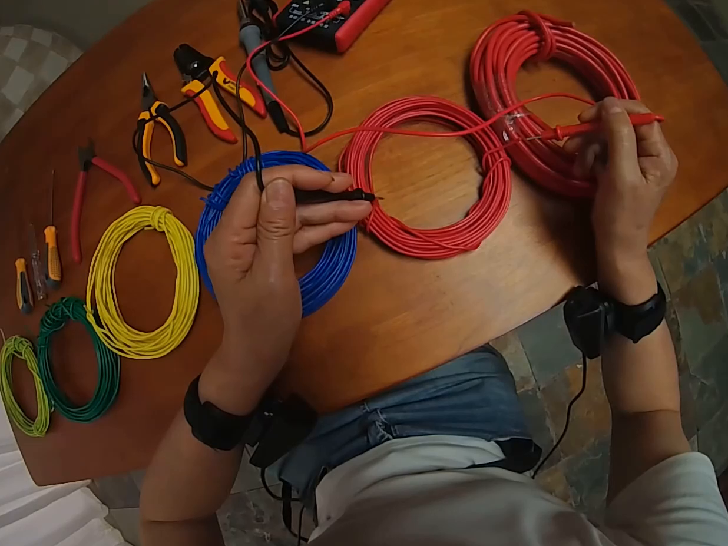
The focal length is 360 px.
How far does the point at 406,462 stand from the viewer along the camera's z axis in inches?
13.62

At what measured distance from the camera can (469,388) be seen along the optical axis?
0.43 meters

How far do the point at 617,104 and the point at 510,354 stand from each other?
90.5 centimetres

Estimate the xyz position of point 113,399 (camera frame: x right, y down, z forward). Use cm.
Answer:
(-25.9, 13.1, 29.2)

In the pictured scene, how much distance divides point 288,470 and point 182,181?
1.390 ft

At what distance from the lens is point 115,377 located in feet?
0.96

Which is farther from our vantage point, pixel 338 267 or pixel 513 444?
pixel 513 444

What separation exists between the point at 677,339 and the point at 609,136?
48.15 inches

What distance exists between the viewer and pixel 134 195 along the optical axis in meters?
0.31

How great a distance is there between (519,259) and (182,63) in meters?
0.40

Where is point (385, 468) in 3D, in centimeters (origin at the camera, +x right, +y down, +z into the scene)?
(2.2, 20.9, 34.6)

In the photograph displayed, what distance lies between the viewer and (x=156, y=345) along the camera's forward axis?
277 millimetres

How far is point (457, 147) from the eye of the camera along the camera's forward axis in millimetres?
288

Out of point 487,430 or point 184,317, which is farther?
point 487,430

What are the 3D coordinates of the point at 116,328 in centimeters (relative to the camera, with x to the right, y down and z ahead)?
(-24.0, 5.4, 28.8)

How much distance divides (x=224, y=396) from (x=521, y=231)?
0.844ft

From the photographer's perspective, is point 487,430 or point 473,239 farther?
point 487,430

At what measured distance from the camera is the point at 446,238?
0.27m

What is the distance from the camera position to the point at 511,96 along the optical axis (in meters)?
0.25

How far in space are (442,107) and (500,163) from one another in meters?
0.07

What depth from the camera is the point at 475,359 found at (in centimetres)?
46.3
